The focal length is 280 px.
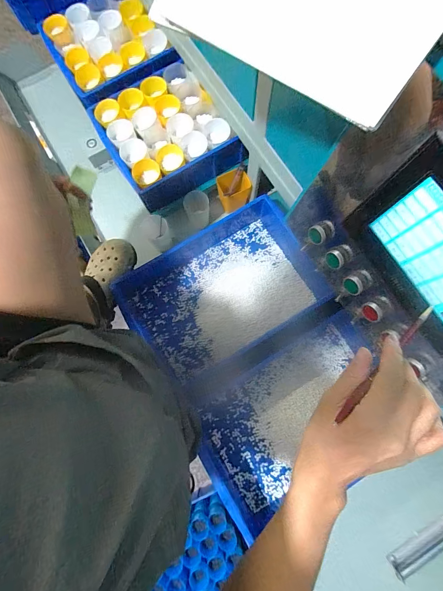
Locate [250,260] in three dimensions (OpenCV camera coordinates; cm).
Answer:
(7.2, -8.7, 69.8)

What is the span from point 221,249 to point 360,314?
377mm

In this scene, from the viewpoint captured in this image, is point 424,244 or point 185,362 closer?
point 424,244

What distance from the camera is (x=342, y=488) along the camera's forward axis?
0.843ft

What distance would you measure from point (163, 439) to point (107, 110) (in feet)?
2.40

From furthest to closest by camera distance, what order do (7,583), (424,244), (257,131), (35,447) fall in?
1. (257,131)
2. (424,244)
3. (35,447)
4. (7,583)

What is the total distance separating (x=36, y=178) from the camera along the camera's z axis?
0.32 meters

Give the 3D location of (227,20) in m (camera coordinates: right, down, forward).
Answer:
(0.007, -0.354, 0.362)

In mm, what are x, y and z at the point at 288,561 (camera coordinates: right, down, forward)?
(58, 228, 244)

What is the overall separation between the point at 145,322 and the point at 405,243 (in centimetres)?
53.7

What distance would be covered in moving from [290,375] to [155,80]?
0.76 meters

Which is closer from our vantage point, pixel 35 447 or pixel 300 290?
pixel 35 447

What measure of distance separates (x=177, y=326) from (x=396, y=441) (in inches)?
19.99

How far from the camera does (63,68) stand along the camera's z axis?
717 mm

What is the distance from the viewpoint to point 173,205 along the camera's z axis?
71.0 centimetres

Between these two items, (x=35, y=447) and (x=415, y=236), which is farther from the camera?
(x=415, y=236)

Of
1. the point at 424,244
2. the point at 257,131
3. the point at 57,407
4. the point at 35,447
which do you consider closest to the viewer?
the point at 35,447

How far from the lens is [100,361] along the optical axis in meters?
0.36

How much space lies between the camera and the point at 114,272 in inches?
24.07

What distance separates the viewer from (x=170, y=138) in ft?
2.16

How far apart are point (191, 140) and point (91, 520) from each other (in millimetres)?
705

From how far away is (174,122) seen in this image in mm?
664

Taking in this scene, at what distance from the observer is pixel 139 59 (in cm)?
71.2
